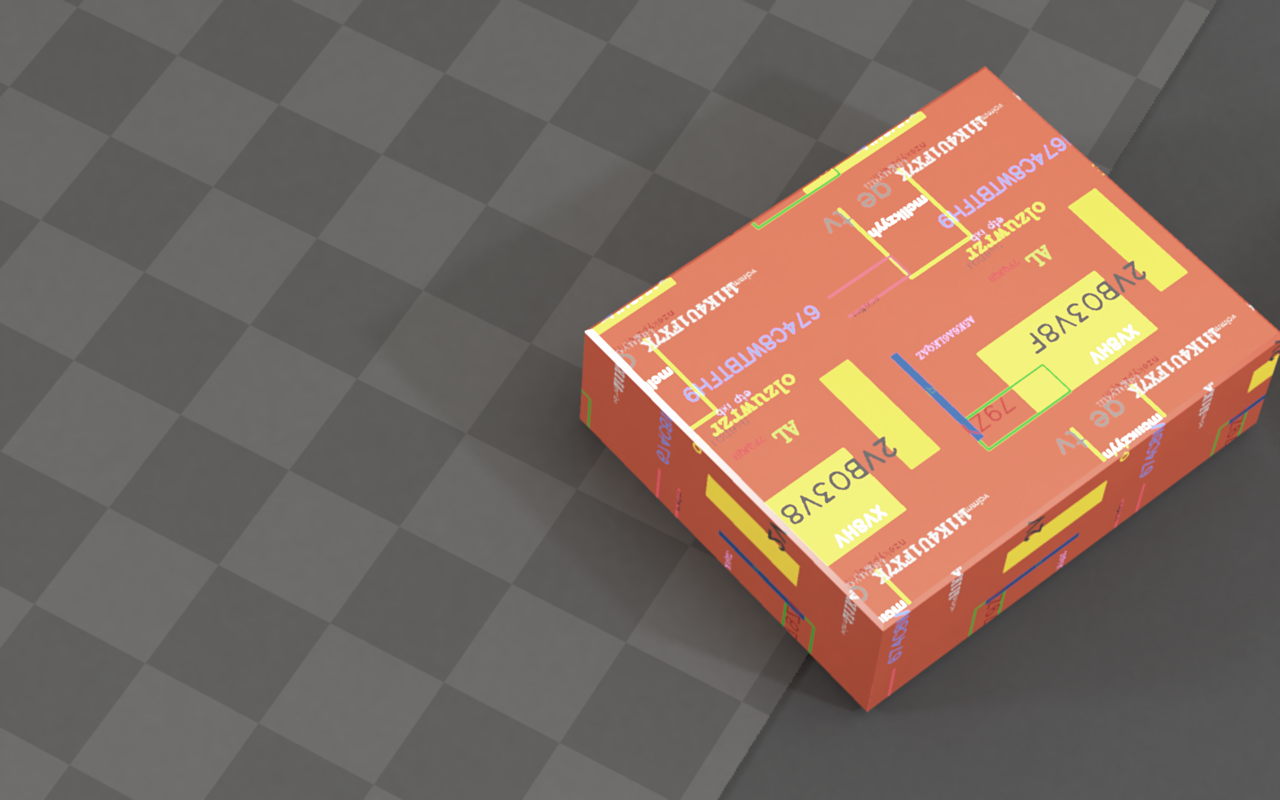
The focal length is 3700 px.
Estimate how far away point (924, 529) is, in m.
0.581
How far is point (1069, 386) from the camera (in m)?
0.597
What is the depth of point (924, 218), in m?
0.615
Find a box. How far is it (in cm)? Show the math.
Position in the image: (925, 382)
Edges: (700, 541), (1144, 210)
Size in the image = √((1144 − 700)² + (541 − 210)²) = 554 px
True size ≈ 9.3 cm
Distance = focal length × true size ÷ size in the image = 3700 × 9.3 ÷ 554 = 62.1 cm
